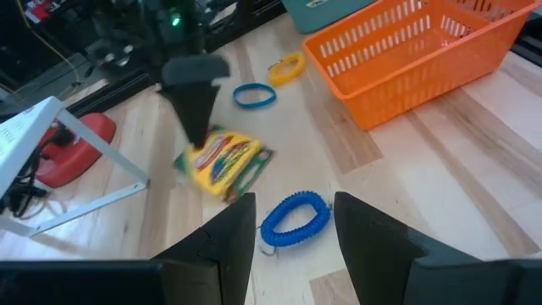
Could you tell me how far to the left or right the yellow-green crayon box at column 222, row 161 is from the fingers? Left 6.4cm.
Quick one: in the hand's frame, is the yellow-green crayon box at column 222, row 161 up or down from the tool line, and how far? Down 5.0cm.
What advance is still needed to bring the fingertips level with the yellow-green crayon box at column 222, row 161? Roughly 17.3cm.
